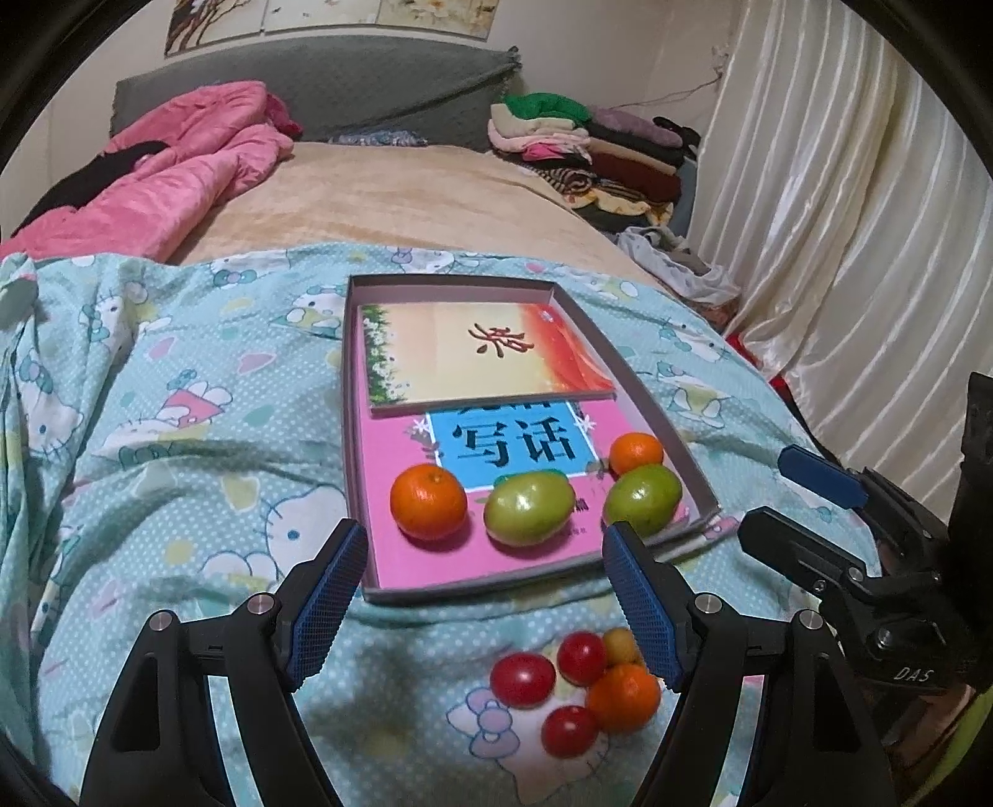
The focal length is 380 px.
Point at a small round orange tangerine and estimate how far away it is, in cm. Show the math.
Position in the image: (429, 505)
Endpoints: (390, 502), (467, 502)
Size in pixels = 467 - 390 = 77 px
True size: about 3.9 cm
Depth = focal length * true size / size in pixels = 380 * 3.9 / 77 = 19.2 cm
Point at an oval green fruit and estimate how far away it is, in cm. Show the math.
Position in the image: (529, 508)
Endpoints: (483, 513), (575, 504)
Size in pixels = sqrt((575 - 483)^2 + (513 - 504)^2) = 92 px
True size: about 5.0 cm
Depth = focal length * true size / size in pixels = 380 * 5.0 / 92 = 20.7 cm
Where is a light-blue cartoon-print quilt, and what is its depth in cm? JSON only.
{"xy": [170, 446], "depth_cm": 18.0}
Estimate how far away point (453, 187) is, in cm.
78.4
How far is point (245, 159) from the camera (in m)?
0.664
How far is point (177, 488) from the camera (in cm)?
17.6
